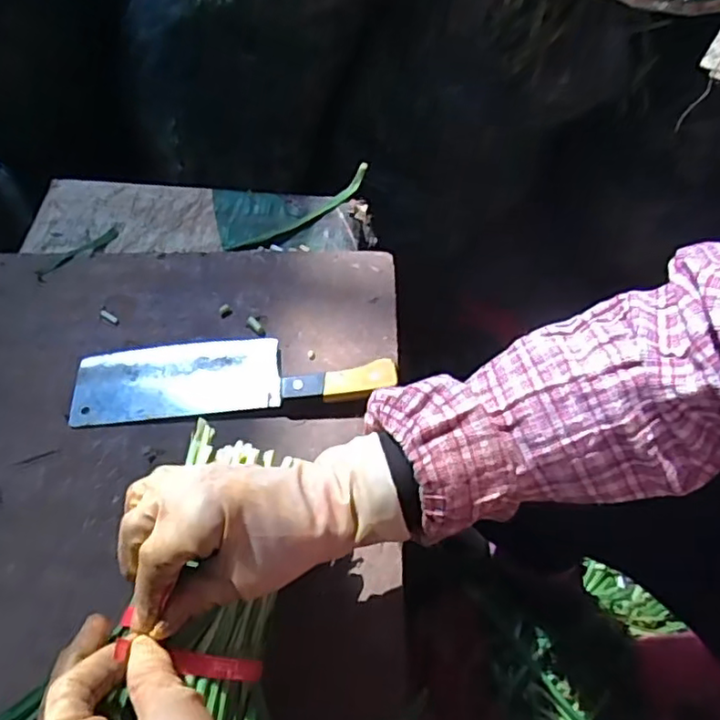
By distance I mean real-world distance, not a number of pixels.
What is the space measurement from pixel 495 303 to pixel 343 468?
0.693 meters

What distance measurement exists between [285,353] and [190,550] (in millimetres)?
243

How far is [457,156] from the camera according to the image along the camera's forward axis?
2.710 feet

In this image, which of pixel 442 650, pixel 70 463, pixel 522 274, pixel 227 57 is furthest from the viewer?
pixel 522 274

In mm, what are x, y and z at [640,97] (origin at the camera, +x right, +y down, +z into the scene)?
(341, -320, 752)

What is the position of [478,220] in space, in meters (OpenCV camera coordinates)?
(0.178, -0.209, 0.924)

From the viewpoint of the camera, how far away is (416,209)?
35.86 inches

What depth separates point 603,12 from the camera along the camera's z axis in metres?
0.678

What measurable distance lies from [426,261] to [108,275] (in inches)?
20.63

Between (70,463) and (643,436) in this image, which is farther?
(70,463)

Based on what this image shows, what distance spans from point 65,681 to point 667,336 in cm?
35.3

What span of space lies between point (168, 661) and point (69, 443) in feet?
0.769

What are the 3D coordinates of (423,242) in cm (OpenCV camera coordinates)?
(9.8, -18.1, 95.4)

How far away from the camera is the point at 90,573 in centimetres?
44.6

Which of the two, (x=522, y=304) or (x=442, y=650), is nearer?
(x=442, y=650)

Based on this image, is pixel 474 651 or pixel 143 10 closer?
pixel 474 651

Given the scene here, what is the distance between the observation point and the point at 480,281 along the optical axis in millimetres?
993

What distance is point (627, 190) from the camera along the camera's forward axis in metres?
0.870

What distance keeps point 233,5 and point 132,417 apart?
1.796ft

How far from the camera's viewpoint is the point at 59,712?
0.951 feet

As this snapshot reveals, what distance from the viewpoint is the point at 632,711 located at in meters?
0.638

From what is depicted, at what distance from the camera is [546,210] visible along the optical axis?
906 mm

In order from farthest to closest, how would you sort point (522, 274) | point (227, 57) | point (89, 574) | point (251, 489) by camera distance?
point (522, 274) > point (227, 57) > point (89, 574) > point (251, 489)
